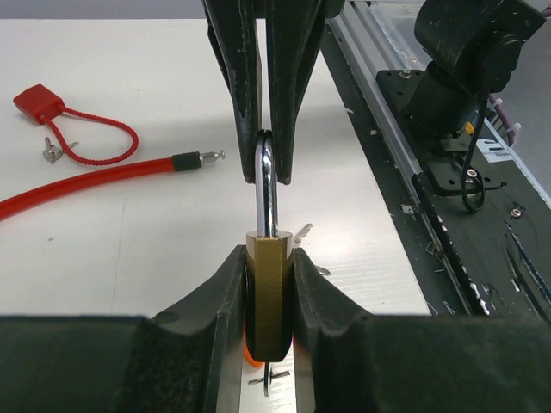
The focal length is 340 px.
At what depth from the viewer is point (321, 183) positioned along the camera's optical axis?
0.325 metres

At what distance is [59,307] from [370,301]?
0.757 ft

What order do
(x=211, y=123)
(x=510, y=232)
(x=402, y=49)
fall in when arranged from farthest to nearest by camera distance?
(x=402, y=49), (x=211, y=123), (x=510, y=232)

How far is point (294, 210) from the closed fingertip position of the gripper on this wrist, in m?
0.158

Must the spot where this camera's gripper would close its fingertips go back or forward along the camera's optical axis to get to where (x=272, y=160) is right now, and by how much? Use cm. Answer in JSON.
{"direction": "back", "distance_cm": 2.9}

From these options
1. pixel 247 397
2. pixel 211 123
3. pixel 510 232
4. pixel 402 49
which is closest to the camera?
pixel 247 397

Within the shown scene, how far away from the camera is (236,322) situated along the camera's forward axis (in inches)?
2.77

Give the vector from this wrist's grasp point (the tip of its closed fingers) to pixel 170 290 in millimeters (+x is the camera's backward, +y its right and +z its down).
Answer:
(-103, -77, 41)

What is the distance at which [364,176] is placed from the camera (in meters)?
0.335

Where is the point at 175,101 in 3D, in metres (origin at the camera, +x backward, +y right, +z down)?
(-0.378, -0.116, -0.125)

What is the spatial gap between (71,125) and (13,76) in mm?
121

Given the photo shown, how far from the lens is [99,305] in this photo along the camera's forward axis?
9.54 inches

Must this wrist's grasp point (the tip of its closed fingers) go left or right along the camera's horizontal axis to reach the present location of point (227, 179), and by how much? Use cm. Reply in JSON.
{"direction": "left", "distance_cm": 4.3}

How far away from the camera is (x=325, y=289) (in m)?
0.095

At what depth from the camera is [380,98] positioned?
409 millimetres

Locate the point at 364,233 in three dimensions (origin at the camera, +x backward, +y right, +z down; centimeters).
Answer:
(-29.6, 7.7, 1.9)

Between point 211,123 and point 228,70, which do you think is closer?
point 228,70

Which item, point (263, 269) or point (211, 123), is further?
point (211, 123)

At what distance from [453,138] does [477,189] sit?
0.062 m

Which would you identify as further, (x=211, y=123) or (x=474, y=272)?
(x=211, y=123)

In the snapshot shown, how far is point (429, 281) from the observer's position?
0.953 feet

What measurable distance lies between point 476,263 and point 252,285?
0.250m

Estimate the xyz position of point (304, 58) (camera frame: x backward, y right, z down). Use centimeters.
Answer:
(-13.4, 1.1, -6.2)

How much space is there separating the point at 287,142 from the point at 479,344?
96 millimetres

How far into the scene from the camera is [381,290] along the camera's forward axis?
26.6 cm

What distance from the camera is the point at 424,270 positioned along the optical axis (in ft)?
0.975

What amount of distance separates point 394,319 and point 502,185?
36.9cm
